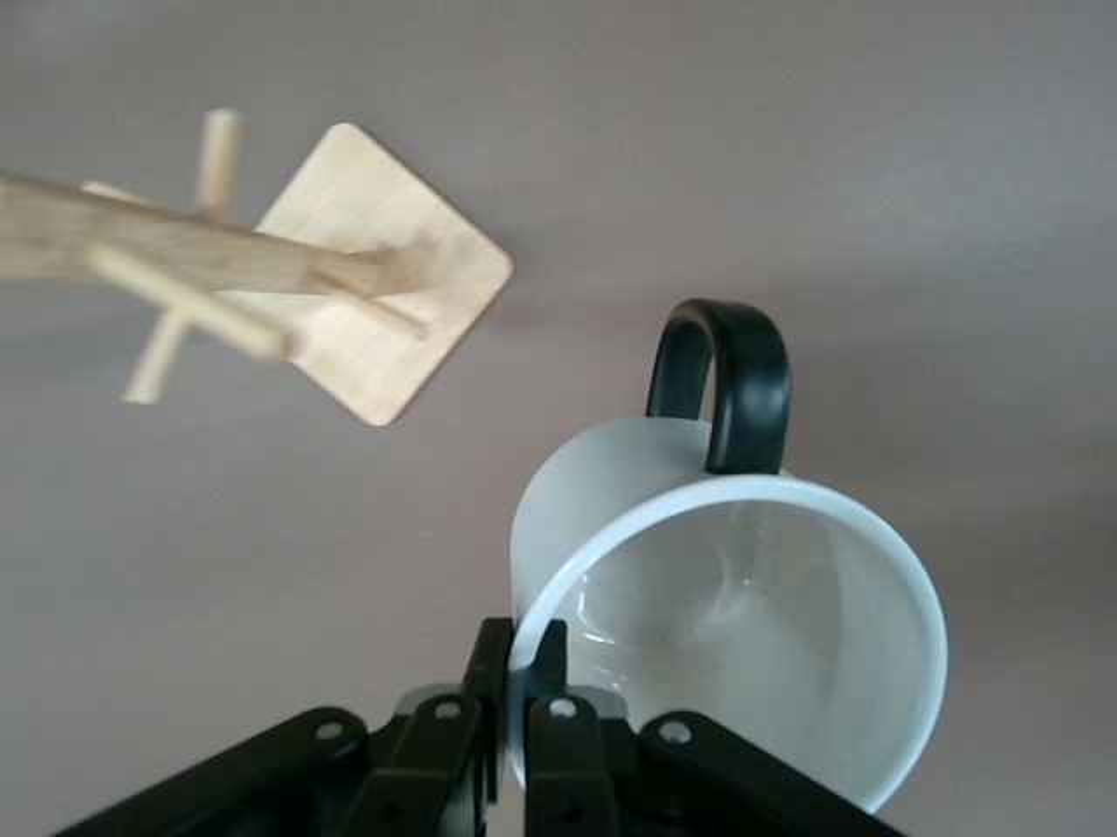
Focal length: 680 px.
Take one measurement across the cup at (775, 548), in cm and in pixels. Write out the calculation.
Real size ≈ 10.1 cm
Opposite edges: (534, 477), (935, 596)
Size in pixels = √((935 − 534)² + (596 − 477)²) = 418 px
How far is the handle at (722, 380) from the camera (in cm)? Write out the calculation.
Real size ≈ 3.6 cm
Opposite edges: (708, 470), (735, 303)
Size in pixels = √((735 − 708)² + (470 − 303)²) = 169 px
Depth = focal length × real size / size in pixels = 680 × 3.6 / 169 = 14.5 cm
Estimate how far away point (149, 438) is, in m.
0.52
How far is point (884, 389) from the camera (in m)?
0.50
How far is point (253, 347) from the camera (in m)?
0.18
